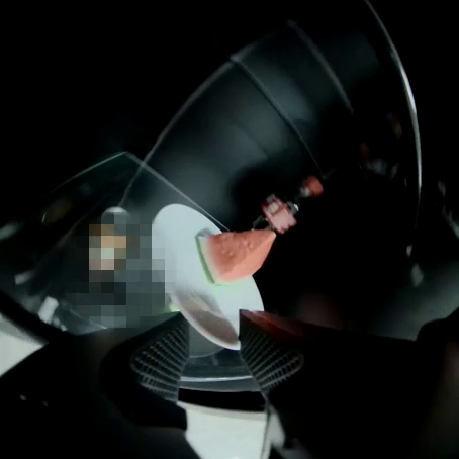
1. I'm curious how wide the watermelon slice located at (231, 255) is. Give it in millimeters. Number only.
42
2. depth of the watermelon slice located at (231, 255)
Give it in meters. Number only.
0.135
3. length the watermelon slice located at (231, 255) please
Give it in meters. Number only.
0.063
